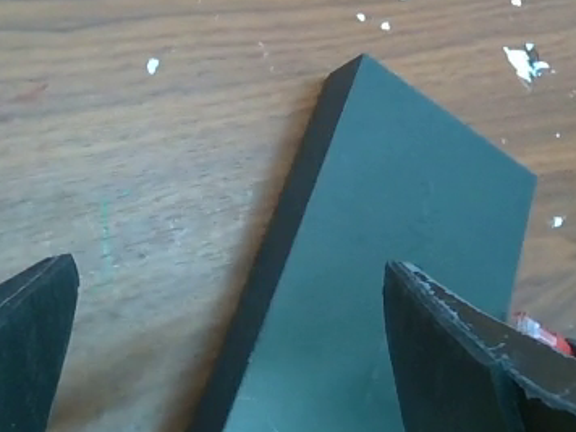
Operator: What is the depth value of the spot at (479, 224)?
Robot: 10.0 in
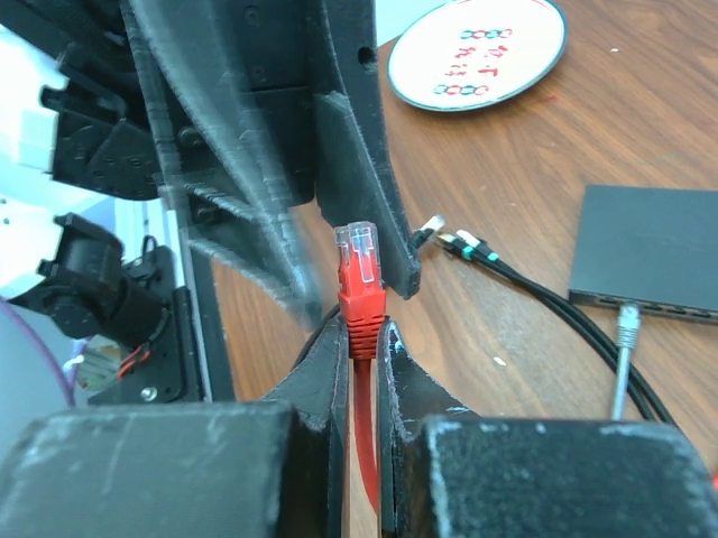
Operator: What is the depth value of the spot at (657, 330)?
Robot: 12.5 in
